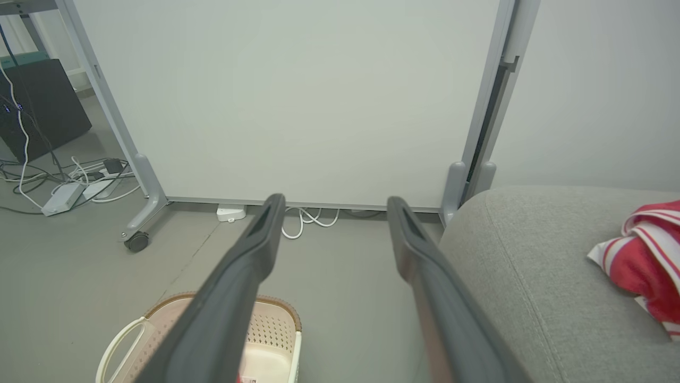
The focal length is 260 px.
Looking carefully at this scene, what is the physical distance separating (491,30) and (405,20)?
0.574 ft

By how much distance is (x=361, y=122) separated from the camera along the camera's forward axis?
652 millimetres

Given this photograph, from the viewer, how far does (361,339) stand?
0.55 meters

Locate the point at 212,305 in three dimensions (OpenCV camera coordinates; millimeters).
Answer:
(-31, 28, 63)

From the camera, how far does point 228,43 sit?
0.58m

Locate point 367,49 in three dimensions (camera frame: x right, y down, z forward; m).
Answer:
(0.063, -0.305, 0.556)

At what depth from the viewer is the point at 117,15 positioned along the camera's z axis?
563 millimetres

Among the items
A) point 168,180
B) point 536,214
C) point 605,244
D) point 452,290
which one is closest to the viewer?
point 452,290

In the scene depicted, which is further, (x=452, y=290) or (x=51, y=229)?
(x=51, y=229)

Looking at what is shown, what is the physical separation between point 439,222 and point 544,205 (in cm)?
50.3

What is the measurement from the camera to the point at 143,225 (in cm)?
84.4

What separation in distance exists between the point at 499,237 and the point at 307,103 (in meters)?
0.50

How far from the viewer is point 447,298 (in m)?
0.06

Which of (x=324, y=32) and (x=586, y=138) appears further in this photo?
(x=586, y=138)

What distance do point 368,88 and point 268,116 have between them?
0.27 m

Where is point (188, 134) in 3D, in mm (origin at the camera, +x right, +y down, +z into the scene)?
(-422, -158, 724)

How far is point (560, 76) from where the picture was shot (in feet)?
1.76

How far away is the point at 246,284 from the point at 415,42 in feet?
1.99

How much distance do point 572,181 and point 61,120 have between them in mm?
2502

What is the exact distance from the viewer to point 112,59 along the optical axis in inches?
24.56

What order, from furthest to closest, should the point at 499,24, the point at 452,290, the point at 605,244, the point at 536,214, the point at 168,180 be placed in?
the point at 168,180 → the point at 499,24 → the point at 536,214 → the point at 605,244 → the point at 452,290

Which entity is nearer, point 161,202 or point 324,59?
point 324,59

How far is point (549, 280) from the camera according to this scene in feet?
0.86
